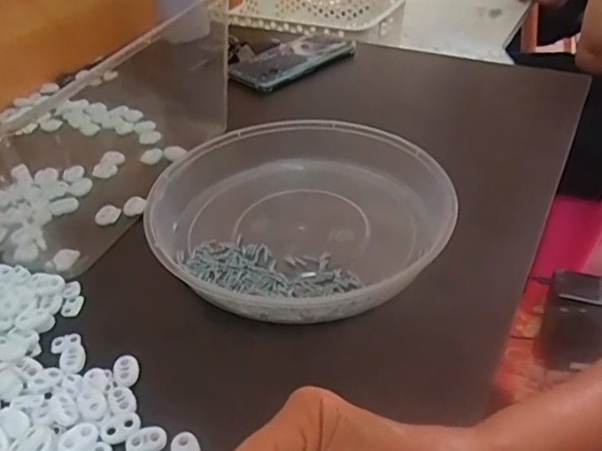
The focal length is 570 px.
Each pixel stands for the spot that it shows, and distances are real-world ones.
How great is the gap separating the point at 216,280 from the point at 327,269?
0.083 m

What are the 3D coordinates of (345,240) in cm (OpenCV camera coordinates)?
(3.6, 1.2, 46.2)

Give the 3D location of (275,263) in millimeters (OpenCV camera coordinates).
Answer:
(-19, 29, 439)

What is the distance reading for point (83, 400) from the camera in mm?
342

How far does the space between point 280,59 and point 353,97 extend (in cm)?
12.1

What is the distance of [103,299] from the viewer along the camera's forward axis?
0.426m

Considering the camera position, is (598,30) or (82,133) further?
(598,30)

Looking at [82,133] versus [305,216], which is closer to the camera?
[305,216]

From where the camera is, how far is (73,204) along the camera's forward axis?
519mm

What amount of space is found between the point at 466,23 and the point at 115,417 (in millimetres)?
1060

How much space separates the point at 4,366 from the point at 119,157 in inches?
10.12

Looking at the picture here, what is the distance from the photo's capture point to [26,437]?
0.320 meters

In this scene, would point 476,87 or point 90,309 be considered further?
point 476,87

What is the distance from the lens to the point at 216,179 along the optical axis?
1.719ft

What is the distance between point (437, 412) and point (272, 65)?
49.7cm

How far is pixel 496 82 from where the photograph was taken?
731 millimetres

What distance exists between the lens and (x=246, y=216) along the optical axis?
486mm

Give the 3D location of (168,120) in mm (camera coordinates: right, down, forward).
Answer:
(-144, -114, 624)

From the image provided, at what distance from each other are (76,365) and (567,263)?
1.002 metres

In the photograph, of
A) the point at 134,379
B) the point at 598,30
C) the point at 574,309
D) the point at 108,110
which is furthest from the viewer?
the point at 598,30

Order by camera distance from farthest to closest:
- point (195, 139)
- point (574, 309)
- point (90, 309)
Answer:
point (574, 309), point (195, 139), point (90, 309)

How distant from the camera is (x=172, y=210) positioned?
17.72 inches

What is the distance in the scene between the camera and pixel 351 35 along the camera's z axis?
0.822 m
